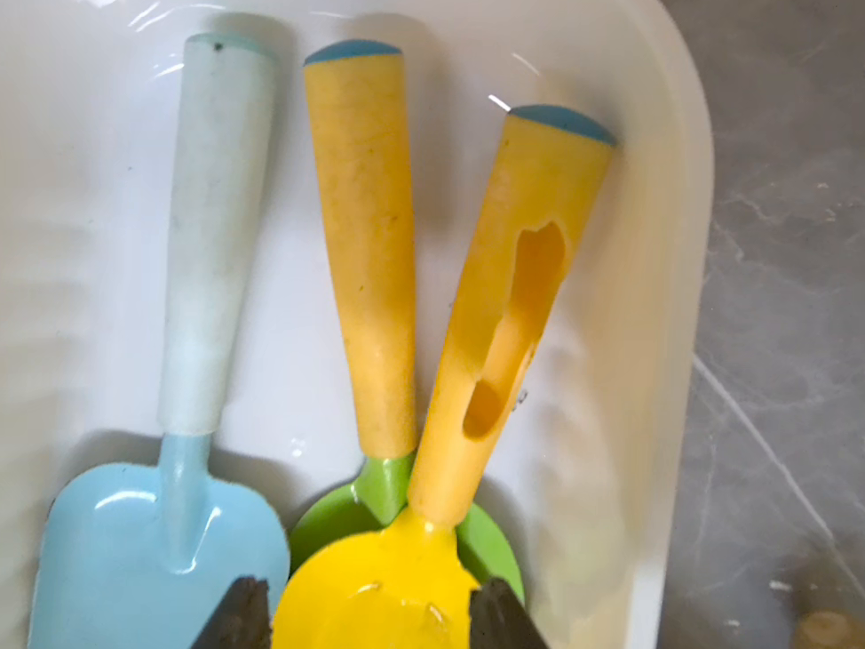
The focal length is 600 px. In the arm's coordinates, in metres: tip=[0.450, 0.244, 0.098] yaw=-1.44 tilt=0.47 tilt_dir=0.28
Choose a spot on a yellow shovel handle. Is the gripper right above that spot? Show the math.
Yellow shovel handle: pixel (556, 145)
Spot straight below the gripper: (372, 461)
Gap right in the picture ≈ 0.041 m
Gap up in the picture ≈ 0.076 m
Picture right, in the arm's axes = (cos(yaw), sin(yaw)) = (cos(-1.44), sin(-1.44)) = (0.130, -0.991)
Picture up, in the arm's axes = (-sin(yaw), cos(yaw)) = (0.991, 0.130)
Move = gap right * picture right + gap up * picture up = 0.041 * (0.130, -0.991) + 0.076 * (0.991, 0.130) = (0.081, -0.031) m
Goal = tip + move = (0.450, 0.244) + (0.081, -0.031) = (0.531, 0.213) m
Length of the move = sqrt(0.081^2 + (-0.031)^2) = 0.087 m
Lined up (within 0.02 m)? 0.087 >= 0.02, so no
